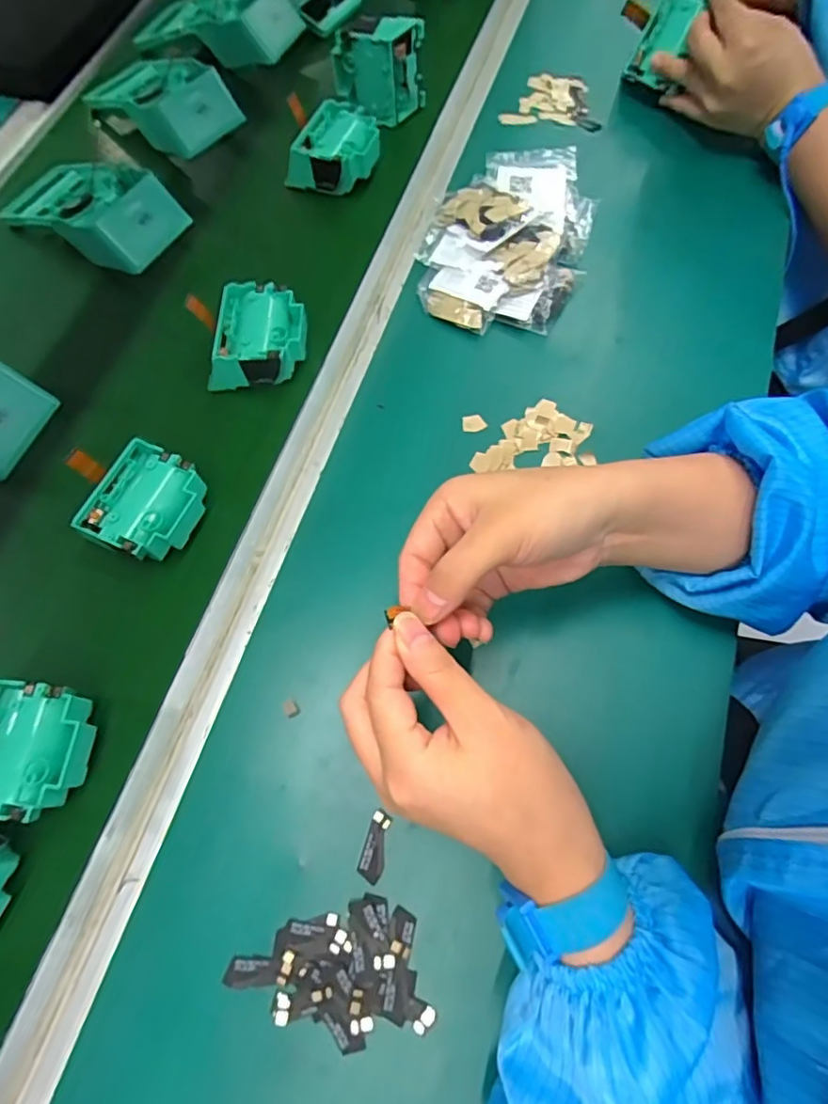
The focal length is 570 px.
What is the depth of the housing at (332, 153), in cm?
53.0
